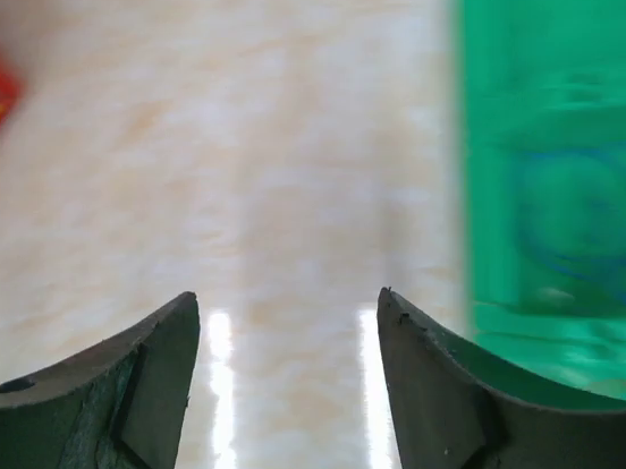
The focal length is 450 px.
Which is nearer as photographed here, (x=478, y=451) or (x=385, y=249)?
(x=478, y=451)

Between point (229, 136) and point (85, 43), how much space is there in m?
0.206

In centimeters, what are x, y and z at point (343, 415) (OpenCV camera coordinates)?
(2.1, 12.8, 31.2)

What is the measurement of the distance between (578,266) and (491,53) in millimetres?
141

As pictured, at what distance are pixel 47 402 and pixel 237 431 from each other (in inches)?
11.97

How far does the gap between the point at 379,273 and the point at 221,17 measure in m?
0.264

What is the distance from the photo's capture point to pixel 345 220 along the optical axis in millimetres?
329

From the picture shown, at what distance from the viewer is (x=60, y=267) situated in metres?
0.413

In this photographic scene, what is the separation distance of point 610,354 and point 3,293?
50.2 cm

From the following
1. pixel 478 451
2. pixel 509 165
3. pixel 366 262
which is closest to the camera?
pixel 478 451

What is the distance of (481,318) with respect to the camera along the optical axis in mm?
256

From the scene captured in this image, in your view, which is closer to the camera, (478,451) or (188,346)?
(478,451)

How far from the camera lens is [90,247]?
0.404 m

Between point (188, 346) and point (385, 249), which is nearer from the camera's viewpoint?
point (188, 346)

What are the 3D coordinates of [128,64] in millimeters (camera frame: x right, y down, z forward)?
(-176, -162, 417)

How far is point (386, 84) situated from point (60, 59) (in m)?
0.342

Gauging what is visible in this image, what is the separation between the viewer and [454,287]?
0.299 meters

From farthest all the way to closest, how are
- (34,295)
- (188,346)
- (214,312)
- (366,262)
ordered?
(34,295), (214,312), (366,262), (188,346)

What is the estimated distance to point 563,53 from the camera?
0.295 metres

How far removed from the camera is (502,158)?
262mm

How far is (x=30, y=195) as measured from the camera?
0.438 meters

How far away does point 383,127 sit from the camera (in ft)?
1.081

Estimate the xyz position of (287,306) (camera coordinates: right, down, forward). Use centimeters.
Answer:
(-1.9, 5.4, 33.5)
